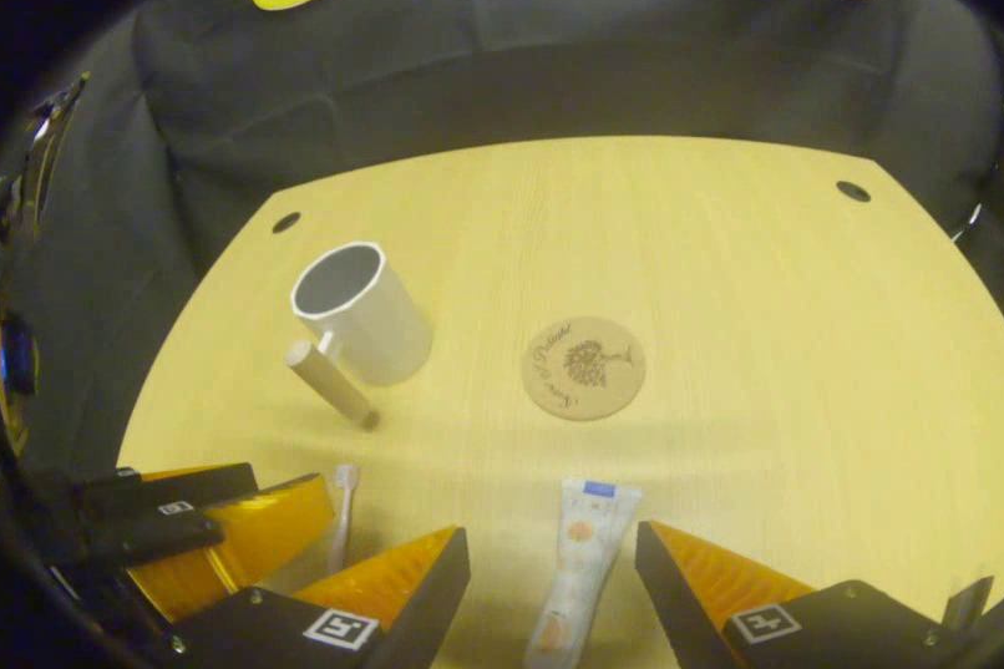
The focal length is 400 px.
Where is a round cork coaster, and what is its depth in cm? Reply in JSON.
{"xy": [582, 360], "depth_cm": 31.7}
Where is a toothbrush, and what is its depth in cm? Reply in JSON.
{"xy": [344, 479], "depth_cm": 26.0}
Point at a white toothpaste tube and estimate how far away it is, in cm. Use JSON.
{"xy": [598, 503], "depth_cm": 22.1}
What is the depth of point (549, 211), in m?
0.449
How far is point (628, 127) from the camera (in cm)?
53.4
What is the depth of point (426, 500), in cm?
25.8
